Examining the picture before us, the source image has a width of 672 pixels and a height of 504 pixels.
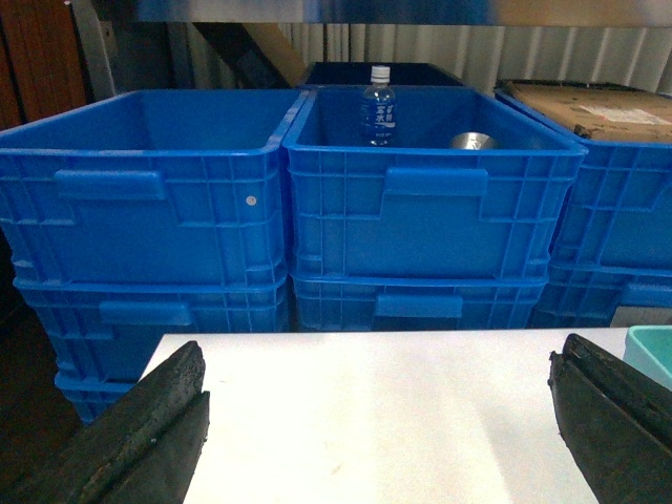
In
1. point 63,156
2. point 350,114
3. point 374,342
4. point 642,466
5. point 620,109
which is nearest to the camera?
point 642,466

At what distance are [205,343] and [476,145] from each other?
464 mm

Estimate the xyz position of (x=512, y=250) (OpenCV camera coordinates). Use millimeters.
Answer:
(197, -15, 488)

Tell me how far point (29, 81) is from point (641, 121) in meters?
1.035

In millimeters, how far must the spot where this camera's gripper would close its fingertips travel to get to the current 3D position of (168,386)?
46

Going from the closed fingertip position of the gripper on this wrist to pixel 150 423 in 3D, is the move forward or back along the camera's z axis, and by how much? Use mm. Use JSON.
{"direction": "back", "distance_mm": 25}

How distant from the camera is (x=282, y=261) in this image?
0.500 metres

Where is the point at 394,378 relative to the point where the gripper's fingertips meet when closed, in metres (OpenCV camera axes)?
(0.045, 0.098, 0.340)

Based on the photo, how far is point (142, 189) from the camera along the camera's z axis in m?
0.407

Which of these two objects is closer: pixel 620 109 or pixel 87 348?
pixel 87 348

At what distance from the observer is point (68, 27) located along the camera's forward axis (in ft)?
2.406

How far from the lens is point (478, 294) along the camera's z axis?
1.682 feet

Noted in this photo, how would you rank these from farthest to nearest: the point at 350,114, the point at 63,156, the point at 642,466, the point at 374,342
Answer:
1. the point at 350,114
2. the point at 374,342
3. the point at 63,156
4. the point at 642,466

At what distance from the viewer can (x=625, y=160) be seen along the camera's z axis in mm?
468

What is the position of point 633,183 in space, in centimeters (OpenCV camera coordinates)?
(33.6, -9.2, 48.1)

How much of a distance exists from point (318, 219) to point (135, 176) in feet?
0.608

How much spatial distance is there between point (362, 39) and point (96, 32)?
4.259 feet

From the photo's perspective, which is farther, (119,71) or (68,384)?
(119,71)

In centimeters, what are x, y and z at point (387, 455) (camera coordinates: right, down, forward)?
(3.9, 16.5, 36.2)

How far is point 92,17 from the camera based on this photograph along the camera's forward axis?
66.8 cm

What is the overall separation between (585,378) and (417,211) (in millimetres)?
379

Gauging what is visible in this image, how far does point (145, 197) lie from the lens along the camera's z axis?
0.412 meters

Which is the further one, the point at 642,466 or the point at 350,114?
the point at 350,114

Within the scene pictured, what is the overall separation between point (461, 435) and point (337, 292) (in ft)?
0.697

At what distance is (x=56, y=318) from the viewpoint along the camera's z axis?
510 mm

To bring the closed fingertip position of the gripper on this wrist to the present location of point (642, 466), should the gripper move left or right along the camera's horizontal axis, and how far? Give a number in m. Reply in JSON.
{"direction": "right", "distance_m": 0.047}

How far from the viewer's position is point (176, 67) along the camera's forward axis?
3.295 ft
